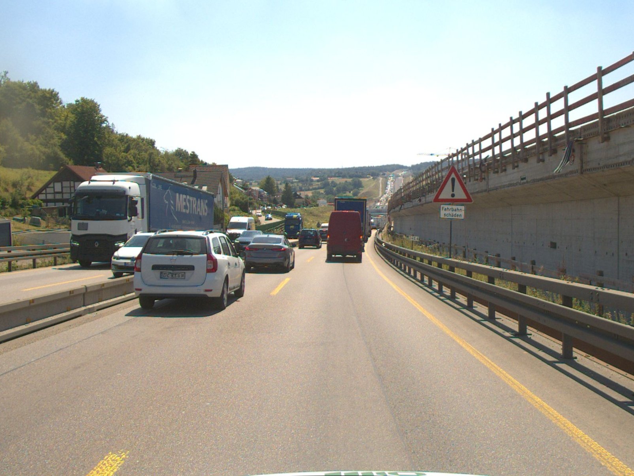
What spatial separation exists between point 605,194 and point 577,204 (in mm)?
2409

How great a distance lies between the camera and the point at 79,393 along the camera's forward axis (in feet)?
20.5

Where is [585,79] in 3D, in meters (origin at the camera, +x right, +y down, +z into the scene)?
(6.65, -3.74, 15.56)

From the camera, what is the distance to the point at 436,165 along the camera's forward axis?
129 feet

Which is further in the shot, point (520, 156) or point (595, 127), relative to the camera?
point (520, 156)

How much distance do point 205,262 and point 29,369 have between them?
465 cm

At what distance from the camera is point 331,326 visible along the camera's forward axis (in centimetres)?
1084

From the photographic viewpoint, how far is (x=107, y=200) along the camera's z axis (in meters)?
28.1

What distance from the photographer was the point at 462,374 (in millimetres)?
7191

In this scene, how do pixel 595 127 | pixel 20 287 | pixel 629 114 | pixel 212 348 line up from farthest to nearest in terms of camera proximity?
1. pixel 20 287
2. pixel 595 127
3. pixel 629 114
4. pixel 212 348

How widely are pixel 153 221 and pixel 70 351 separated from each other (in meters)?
22.9

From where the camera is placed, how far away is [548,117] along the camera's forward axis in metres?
18.1

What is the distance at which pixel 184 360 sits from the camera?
26.0 feet

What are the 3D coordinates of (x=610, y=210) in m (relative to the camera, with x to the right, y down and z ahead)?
(7.95, -0.71, 17.07)

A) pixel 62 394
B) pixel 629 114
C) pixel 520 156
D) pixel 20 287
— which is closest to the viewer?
pixel 62 394

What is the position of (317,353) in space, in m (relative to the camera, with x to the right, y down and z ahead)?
(0.01, 1.45, 8.43)

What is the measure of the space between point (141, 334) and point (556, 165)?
13207mm

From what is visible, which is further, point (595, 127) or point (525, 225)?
point (525, 225)

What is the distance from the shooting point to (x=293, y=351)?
28.2 ft

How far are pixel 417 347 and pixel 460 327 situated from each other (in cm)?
225

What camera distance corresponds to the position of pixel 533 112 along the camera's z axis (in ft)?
64.8

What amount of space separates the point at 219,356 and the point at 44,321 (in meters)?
3.70

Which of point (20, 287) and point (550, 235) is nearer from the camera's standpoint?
point (20, 287)
